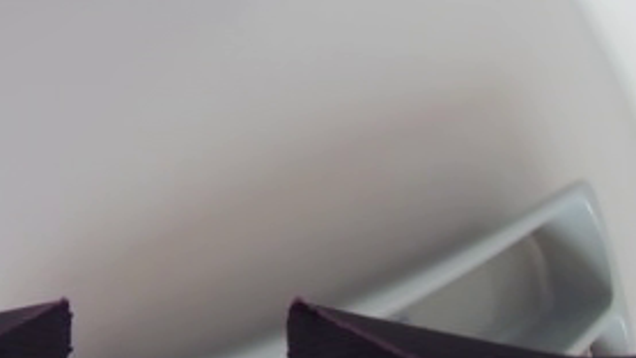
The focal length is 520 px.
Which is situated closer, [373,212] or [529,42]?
[373,212]

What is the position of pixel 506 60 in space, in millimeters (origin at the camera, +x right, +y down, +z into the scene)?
(163, -97, 417)

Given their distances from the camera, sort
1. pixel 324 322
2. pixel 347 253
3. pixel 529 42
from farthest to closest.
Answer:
pixel 529 42
pixel 347 253
pixel 324 322

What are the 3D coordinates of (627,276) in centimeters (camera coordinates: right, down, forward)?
(30.4, 8.9, 43.2)

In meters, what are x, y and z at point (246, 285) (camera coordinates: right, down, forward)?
(-0.033, 0.051, 0.245)

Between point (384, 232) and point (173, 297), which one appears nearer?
point (173, 297)

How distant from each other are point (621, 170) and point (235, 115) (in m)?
0.42

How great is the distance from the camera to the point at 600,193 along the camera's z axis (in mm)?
438

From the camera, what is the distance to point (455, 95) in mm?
365

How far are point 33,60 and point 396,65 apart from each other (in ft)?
0.74

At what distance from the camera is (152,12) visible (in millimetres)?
266

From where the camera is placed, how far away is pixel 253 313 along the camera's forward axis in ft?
0.80

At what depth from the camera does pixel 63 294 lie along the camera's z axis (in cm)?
20.1

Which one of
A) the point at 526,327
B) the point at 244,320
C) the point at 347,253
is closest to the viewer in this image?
the point at 244,320

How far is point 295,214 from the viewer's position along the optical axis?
270 millimetres

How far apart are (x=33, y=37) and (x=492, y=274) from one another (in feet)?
1.00

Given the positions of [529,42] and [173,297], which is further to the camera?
[529,42]

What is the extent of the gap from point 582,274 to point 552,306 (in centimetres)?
3.2

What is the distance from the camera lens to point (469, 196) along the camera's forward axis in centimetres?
34.0

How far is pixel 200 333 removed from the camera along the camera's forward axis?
0.23m

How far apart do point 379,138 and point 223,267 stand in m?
0.13

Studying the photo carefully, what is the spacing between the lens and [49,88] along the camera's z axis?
224 mm

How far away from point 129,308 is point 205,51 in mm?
143
